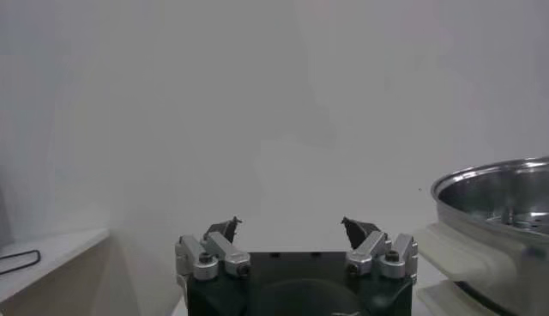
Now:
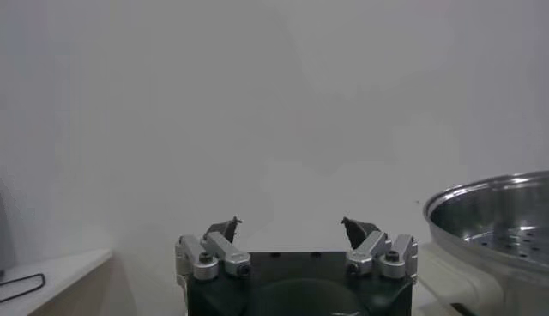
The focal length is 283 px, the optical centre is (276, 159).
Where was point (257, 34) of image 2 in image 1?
[262, 11]
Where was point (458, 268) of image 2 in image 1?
[469, 246]
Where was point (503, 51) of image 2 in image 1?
[519, 35]
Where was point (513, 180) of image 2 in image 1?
[526, 164]
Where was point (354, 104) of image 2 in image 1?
[360, 86]
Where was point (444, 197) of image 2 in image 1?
[453, 179]
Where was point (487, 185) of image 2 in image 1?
[498, 168]
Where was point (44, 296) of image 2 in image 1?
[40, 271]
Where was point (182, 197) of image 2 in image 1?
[181, 178]
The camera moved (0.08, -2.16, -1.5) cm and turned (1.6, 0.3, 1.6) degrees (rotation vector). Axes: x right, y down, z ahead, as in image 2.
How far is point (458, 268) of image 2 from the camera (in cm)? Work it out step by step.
Match in image 1: (469, 246)
Lens distortion: small
Corrected for the turn = (469, 246) rotated by (-1.6, -0.3, -1.6) degrees = (471, 249)
Disparity in y = 249 - 268 = -19 px
Pixels from centre = 249 - 159 = 90 px
Depth = (focal length * move down - pixels from centre * move ahead) / disparity = (283 * (-2.16) - 90 * (-1.5)) / (-19) = (-611.28 - (-135)) / (-19) = -476.28 / (-19) = 25.1 cm
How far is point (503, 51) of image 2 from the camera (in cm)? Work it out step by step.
Match in image 1: (519, 35)
Lens distortion: small
Corrected for the turn = (519, 35) rotated by (-1.6, -0.3, -1.6) degrees = (510, 38)
Disparity in y = 38 - 51 = -13 px
Pixels from centre = 38 - 159 = -121 px
Depth = (focal length * move down - pixels from centre * move ahead) / disparity = (283 * (-2.16) - (-121) * (-1.5)) / (-13) = (-611.28 - 181.5) / (-13) = -792.78 / (-13) = 61.0 cm
